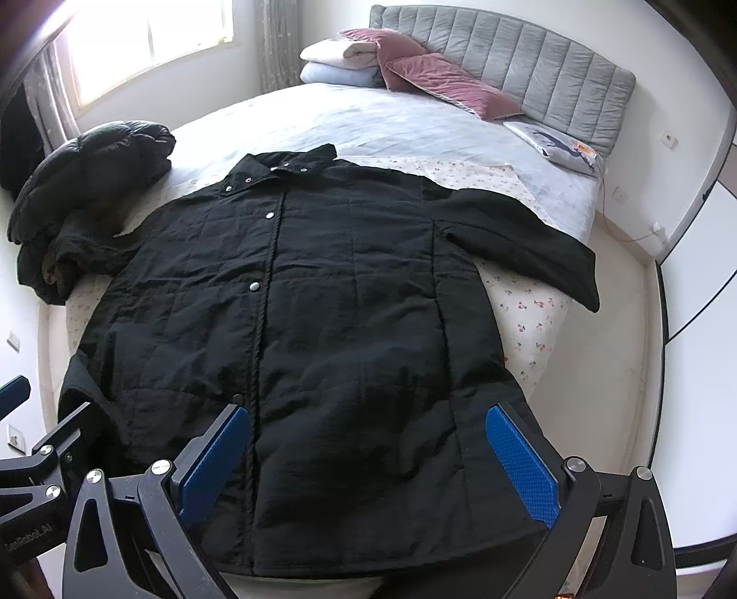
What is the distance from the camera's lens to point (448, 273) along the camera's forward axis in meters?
0.388

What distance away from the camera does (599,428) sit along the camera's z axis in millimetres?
798

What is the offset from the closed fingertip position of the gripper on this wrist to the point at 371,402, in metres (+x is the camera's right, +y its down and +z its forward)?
(0.001, 0.047, 0.156)

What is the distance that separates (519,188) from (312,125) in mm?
697

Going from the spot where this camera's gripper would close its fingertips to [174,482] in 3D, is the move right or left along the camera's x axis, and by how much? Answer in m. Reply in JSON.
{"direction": "left", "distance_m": 0.063}

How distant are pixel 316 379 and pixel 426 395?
12.0cm

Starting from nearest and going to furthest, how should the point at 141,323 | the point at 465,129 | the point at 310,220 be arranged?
1. the point at 141,323
2. the point at 310,220
3. the point at 465,129

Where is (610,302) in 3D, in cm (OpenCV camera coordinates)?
(124.8, -10.0, 107.8)

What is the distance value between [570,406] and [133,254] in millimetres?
1361

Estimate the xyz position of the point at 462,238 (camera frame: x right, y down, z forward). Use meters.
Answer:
(0.152, -0.136, 0.432)

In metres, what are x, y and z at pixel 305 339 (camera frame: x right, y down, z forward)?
(-0.075, 0.021, 0.332)

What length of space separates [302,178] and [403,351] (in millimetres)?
404

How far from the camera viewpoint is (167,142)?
53.7 centimetres

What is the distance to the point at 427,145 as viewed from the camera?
0.710 m

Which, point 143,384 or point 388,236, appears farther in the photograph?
point 388,236

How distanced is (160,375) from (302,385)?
189 millimetres

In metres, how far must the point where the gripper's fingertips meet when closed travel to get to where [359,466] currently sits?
0.148

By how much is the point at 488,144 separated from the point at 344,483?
1.024 metres

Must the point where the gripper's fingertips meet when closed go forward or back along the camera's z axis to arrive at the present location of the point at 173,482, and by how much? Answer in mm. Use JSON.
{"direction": "back", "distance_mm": 65}

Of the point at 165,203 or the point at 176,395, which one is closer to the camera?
the point at 176,395

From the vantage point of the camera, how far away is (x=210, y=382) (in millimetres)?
286

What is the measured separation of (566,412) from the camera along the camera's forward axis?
0.831 metres

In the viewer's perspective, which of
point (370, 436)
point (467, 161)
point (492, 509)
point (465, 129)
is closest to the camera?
point (492, 509)

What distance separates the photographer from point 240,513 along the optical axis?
0.670ft

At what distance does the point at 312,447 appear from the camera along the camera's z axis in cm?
25.0

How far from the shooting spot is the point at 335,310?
14.06 inches

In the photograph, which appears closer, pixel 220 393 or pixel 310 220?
pixel 220 393
